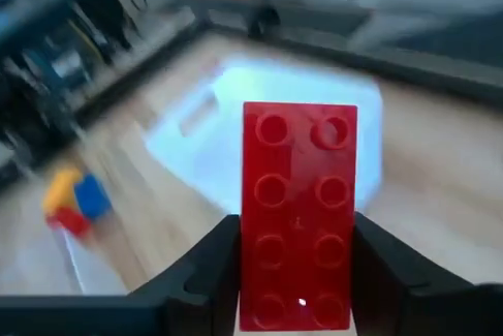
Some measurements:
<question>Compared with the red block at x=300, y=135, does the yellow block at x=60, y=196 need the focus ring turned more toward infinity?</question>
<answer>Yes</answer>
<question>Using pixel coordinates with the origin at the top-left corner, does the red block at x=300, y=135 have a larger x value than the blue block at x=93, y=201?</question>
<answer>Yes</answer>
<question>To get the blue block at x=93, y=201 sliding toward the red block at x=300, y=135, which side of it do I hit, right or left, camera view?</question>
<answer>Left</answer>
